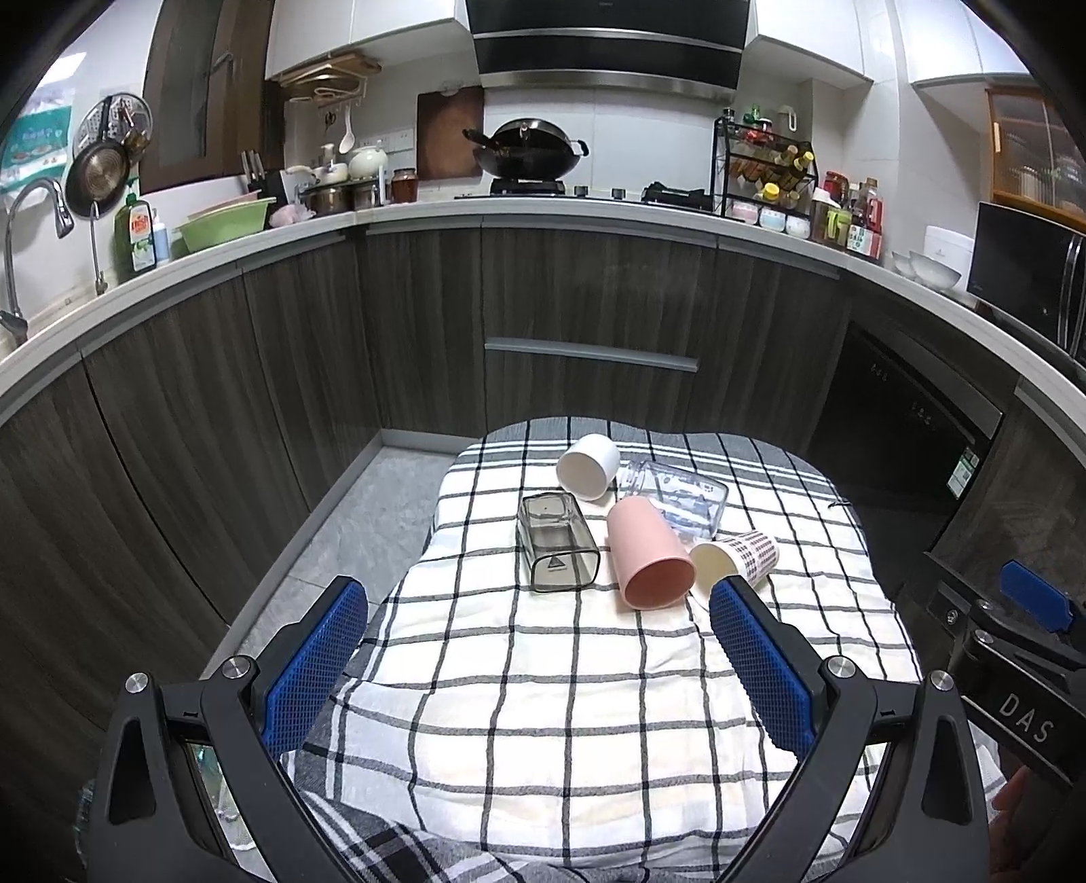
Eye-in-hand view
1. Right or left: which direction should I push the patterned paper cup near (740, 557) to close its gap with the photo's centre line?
Left
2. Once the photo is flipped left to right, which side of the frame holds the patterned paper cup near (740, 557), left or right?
Left
